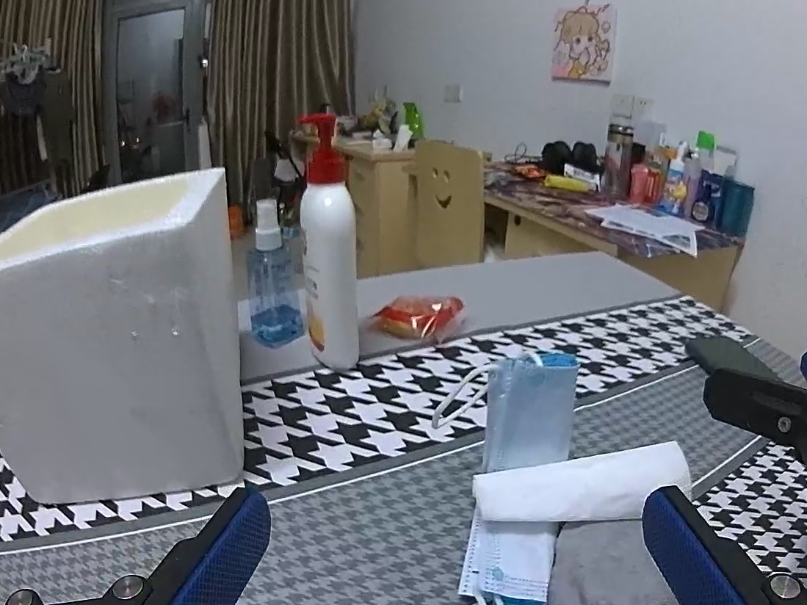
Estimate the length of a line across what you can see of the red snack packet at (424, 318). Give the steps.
True span ≈ 7.6 cm
Opposite edges: (373, 318), (456, 318)
Apparent span = 456 - 373 = 83 px
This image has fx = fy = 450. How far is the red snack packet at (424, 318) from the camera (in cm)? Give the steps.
Distance from the camera = focal length · true span / apparent span = 450 · 7.6 / 83 = 41.2 cm
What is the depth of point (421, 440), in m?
0.299
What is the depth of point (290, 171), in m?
2.755
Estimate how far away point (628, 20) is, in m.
1.083
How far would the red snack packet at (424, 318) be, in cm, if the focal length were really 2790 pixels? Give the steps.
Distance from the camera = focal length · true span / apparent span = 2790 · 7.6 / 83 = 255.5 cm
